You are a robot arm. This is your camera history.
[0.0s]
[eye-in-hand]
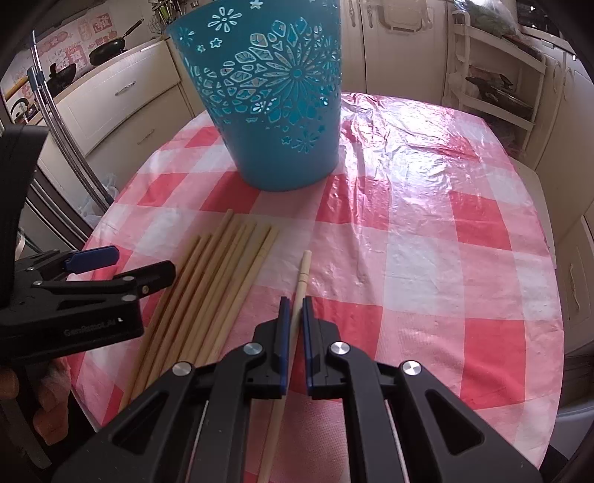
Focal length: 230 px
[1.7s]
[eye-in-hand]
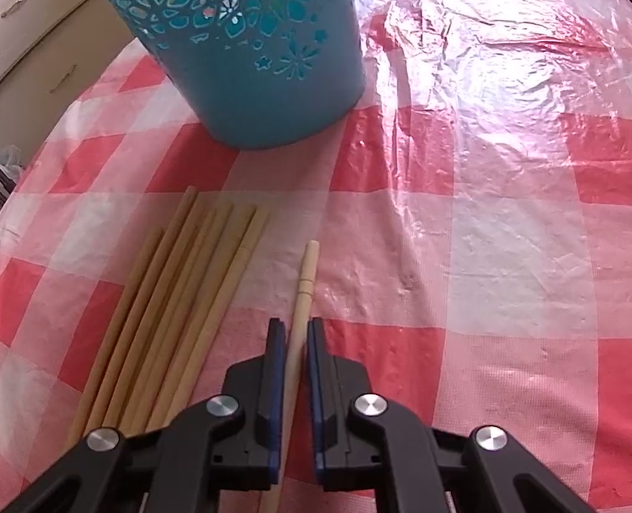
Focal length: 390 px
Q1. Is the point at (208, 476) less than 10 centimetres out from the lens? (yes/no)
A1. yes

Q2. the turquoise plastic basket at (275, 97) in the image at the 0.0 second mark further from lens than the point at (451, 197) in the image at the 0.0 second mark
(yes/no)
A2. no

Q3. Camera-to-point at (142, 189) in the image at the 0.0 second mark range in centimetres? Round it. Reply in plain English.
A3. The distance between the camera and the point at (142, 189) in the image at the 0.0 second mark comes out to 24 centimetres.

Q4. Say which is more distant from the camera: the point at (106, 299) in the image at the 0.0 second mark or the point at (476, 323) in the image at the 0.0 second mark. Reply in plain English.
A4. Between the point at (476, 323) in the image at the 0.0 second mark and the point at (106, 299) in the image at the 0.0 second mark, the one that lies farther from the camera is the point at (476, 323) in the image at the 0.0 second mark.

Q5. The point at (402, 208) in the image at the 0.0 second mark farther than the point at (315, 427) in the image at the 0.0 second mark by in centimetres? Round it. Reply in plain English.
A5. Taking the point at (315, 427) in the image at the 0.0 second mark as the reference, the point at (402, 208) in the image at the 0.0 second mark is farther away by 7 centimetres.

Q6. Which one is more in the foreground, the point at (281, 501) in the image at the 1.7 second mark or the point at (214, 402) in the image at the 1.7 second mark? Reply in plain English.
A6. Of the point at (281, 501) in the image at the 1.7 second mark and the point at (214, 402) in the image at the 1.7 second mark, the lower depth value goes to the point at (214, 402) in the image at the 1.7 second mark.

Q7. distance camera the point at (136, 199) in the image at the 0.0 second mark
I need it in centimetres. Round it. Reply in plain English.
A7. The z-distance from the camera to the point at (136, 199) in the image at the 0.0 second mark is 23 centimetres.

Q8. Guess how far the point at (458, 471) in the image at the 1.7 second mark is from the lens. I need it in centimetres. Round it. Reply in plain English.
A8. The depth at the point at (458, 471) in the image at the 1.7 second mark is 7 centimetres.

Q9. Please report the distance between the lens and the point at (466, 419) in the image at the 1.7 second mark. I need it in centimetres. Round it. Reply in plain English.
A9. The photo places the point at (466, 419) in the image at the 1.7 second mark at a depth of 10 centimetres.

